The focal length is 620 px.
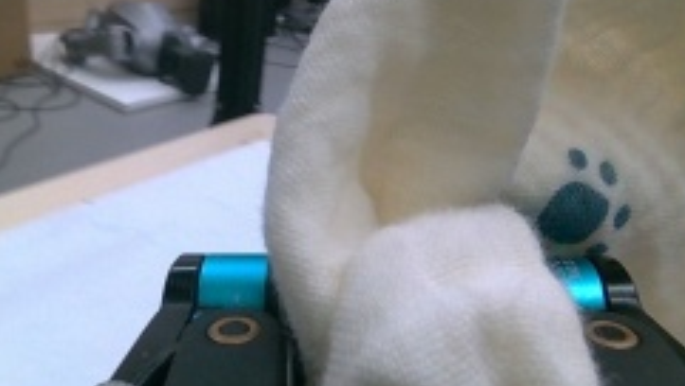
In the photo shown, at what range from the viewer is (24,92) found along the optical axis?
2211mm

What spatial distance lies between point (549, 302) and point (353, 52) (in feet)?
0.135

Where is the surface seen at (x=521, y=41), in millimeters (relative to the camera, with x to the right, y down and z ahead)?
(24, -21, 85)

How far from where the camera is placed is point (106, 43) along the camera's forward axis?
2402mm

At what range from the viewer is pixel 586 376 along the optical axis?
6.6cm

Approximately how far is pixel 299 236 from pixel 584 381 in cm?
3.8

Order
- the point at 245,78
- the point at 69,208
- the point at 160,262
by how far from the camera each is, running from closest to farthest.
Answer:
the point at 160,262 → the point at 69,208 → the point at 245,78

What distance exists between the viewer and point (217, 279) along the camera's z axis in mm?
95

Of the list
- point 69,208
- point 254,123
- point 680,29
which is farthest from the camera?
point 254,123

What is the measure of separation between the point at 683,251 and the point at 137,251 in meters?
0.338

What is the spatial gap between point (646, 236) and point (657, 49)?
0.038 metres

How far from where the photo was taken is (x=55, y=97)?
87.01 inches

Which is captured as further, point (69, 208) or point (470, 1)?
point (69, 208)

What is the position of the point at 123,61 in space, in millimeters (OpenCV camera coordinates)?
(-862, -519, 2412)

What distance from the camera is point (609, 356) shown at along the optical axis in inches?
2.94

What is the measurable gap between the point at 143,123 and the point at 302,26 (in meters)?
1.534

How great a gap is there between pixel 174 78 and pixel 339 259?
2.479 metres

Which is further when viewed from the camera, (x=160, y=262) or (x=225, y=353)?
(x=160, y=262)

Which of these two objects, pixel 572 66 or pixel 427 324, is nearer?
pixel 427 324

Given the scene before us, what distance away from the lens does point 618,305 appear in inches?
3.67

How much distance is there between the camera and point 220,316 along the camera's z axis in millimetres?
83

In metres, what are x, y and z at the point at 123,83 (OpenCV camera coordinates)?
(-0.848, -0.423, 2.370)

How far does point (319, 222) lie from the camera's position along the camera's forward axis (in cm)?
8.2
